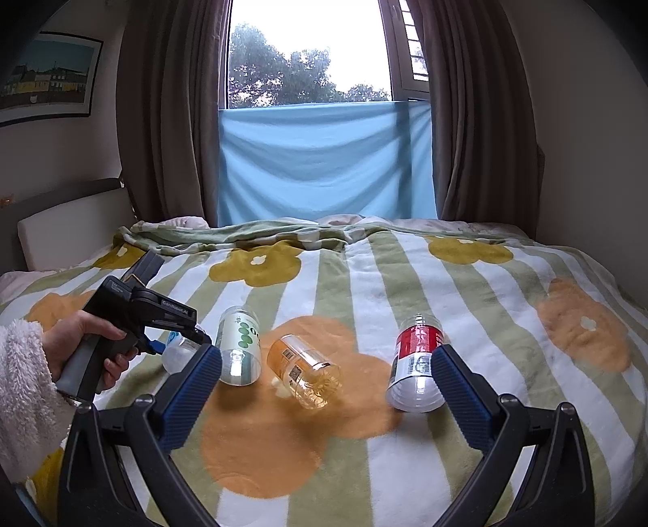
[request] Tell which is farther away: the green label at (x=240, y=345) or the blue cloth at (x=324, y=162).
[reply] That's the blue cloth.
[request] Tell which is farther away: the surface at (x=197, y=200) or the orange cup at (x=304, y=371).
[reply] That's the surface at (x=197, y=200).
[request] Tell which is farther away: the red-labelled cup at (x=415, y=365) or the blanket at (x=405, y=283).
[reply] That's the blanket.
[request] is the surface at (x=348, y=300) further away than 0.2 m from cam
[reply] yes
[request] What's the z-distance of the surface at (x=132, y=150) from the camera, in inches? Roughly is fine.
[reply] 34 in, roughly.
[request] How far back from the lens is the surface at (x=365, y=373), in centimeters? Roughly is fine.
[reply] Depth: 28 cm.
